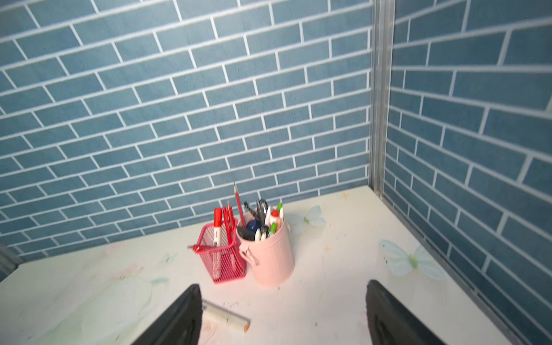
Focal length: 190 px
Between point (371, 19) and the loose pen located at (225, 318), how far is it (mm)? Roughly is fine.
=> ~663 mm
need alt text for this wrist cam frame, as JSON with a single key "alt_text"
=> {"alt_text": "Two dark gripper fingers over a pale tabletop with pink holders full of pens and a marker lying loose, in front of blue brick-patterned walls"}
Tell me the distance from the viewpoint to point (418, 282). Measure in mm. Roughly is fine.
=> ~343 mm
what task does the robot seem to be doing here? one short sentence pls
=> It looks like it's tidying up stationery by putting a loose marker into a holder.
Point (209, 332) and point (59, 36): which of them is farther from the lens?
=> point (59, 36)
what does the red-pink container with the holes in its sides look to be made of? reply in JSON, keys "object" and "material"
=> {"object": "red-pink container with holes", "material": "plastic"}
